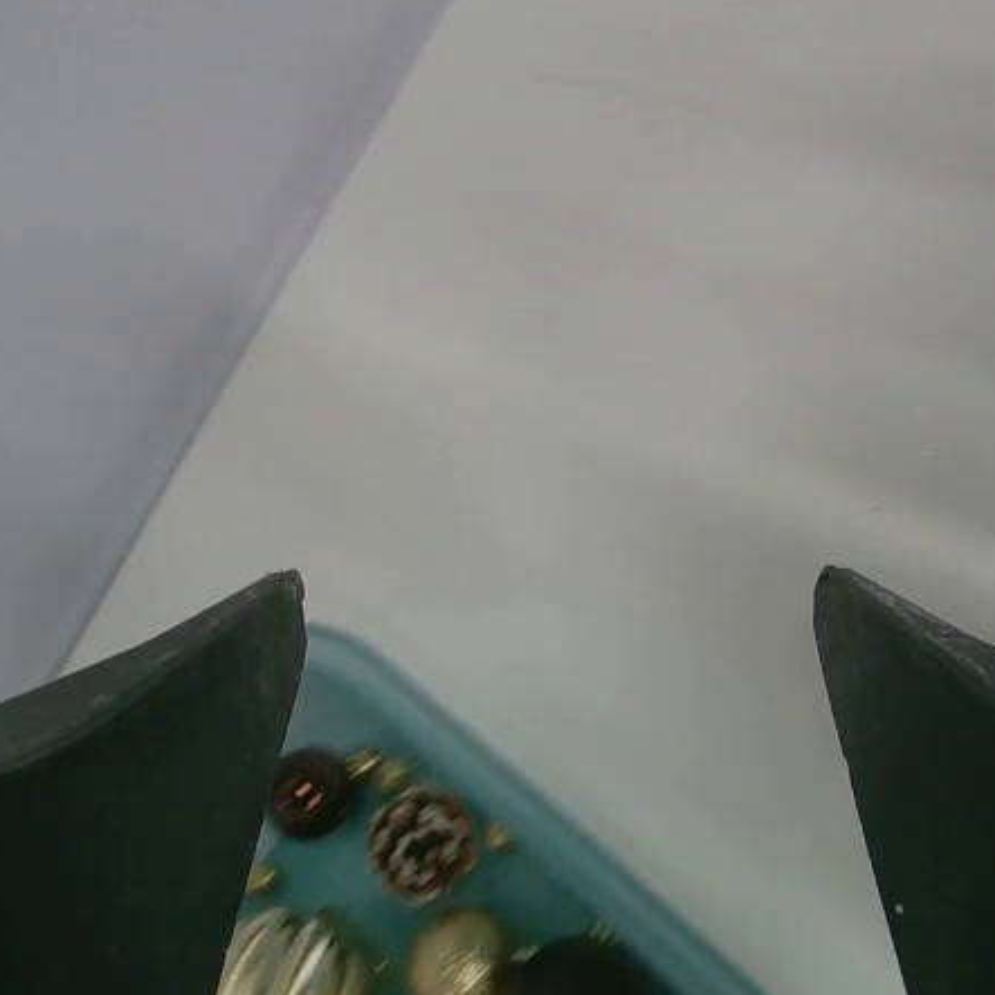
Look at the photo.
(1) What's the z-distance of the pinecone located at (423, 832) from the camera? A rough figure will do.
Solution: ~32cm
(2) Can you see if the pinecone located at (423, 832) is left of the fingertips?
Solution: yes
